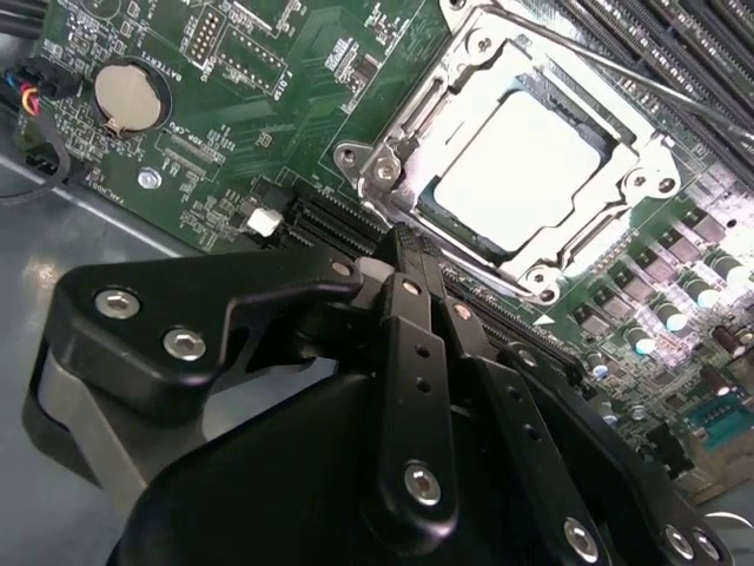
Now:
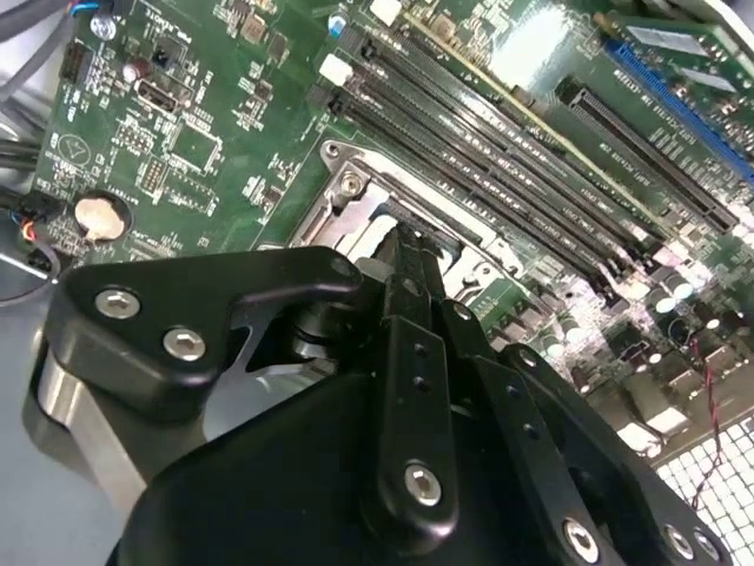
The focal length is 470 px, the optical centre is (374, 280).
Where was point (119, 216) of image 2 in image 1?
[155, 94]
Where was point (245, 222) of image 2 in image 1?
[324, 109]
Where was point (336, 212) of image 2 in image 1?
[454, 89]
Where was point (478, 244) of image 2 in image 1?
[631, 145]
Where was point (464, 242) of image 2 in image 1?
[616, 139]
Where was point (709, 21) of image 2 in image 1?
out of view
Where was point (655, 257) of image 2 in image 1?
out of view
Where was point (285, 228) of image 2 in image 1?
[376, 119]
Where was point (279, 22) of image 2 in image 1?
out of view
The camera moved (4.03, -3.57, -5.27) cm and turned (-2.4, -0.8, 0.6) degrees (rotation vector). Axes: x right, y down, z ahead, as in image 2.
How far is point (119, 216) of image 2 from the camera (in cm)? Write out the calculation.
Match in image 1: (155, 94)
Lens distortion: small
With the camera's turn undone = (155, 94) rotated by (2.4, 0.8, -0.6) degrees = (157, 74)
Shift in y = 74 - 216 = -142 px
Pixels from centre = 74 - 280 = -206 px
Depth = (focal length * move down - pixels from centre * move ahead) / shift = (470 * (-3.57) - (-206) * (-5.27)) / (-142) = (-1677.9 - 1085.62) / (-142) = -2763.52 / (-142) = 19.5 cm
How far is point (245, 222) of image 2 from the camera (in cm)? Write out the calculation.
Match in image 1: (324, 109)
Lens distortion: small
With the camera's turn undone = (324, 109) rotated by (2.4, 0.8, -0.6) degrees = (328, 87)
Shift in y = 87 - 222 = -135 px
Pixels from centre = 87 - 280 = -193 px
Depth = (focal length * move down - pixels from centre * move ahead) / shift = (470 * (-3.57) - (-193) * (-5.27)) / (-135) = (-1677.9 - 1017.11) / (-135) = -2695.01 / (-135) = 20.0 cm
